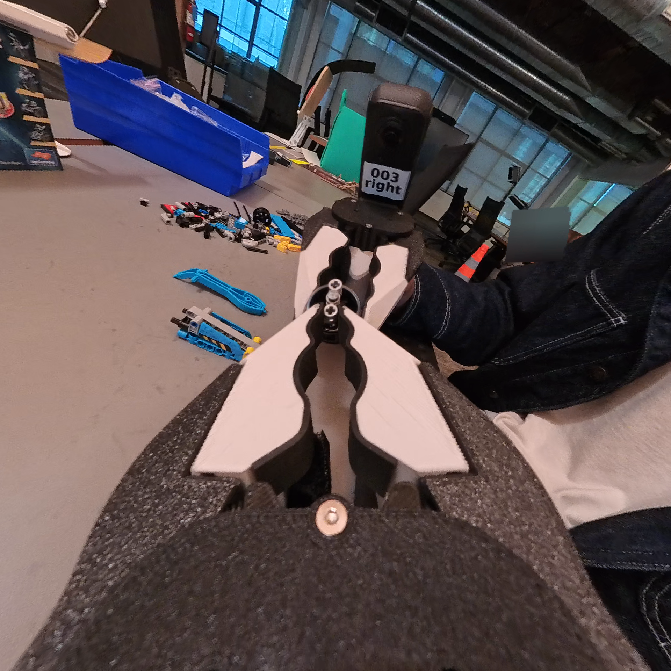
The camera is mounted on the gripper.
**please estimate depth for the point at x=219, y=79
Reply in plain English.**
Relative to the camera, the point at x=219, y=79 sits at a depth of 4.3 m.

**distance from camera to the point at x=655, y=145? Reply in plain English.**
The camera is separated from the point at x=655, y=145 by 4.2 m.

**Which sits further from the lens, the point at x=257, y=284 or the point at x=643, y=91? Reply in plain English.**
Given the point at x=643, y=91 and the point at x=257, y=284, the farther one from the lens is the point at x=643, y=91.

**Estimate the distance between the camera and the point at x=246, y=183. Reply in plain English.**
The z-distance from the camera to the point at x=246, y=183 is 0.6 m.

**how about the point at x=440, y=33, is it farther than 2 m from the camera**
Yes

